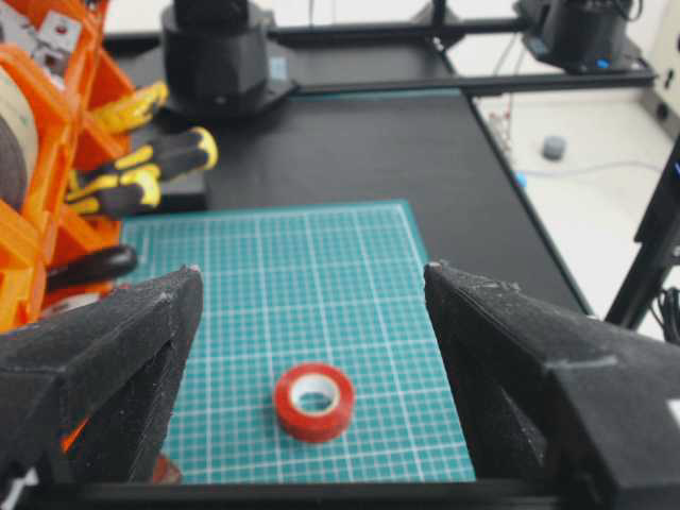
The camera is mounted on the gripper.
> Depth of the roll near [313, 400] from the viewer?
Its depth is about 0.528 meters.
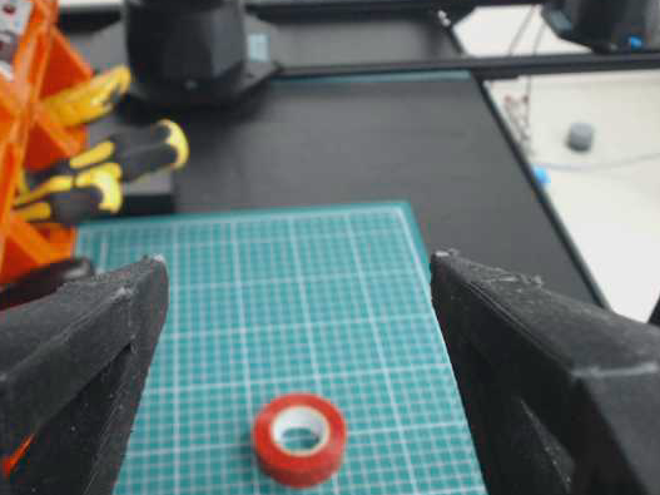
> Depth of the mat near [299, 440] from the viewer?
Its depth is about 0.532 meters.
